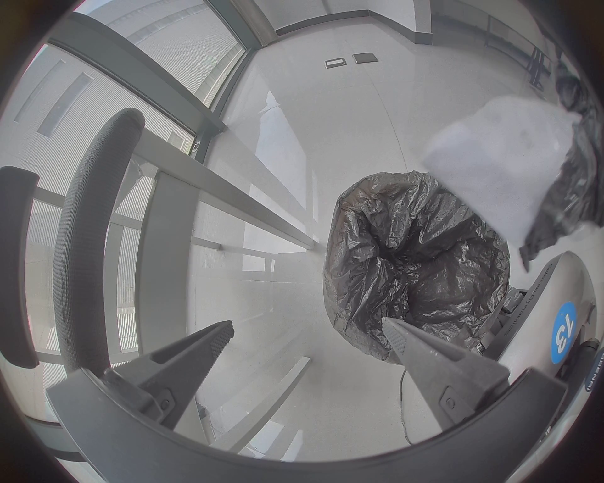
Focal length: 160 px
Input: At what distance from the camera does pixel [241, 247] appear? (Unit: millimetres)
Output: The depth is 547 mm.
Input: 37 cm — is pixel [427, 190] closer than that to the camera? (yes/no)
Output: yes
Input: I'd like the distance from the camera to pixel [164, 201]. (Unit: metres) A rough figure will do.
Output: I'd say 0.10 m.
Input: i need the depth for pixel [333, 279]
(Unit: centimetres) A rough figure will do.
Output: I'd estimate 18 cm.
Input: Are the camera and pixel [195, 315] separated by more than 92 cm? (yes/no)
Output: no
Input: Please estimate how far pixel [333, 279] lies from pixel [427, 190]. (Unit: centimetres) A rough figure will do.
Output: 16 cm
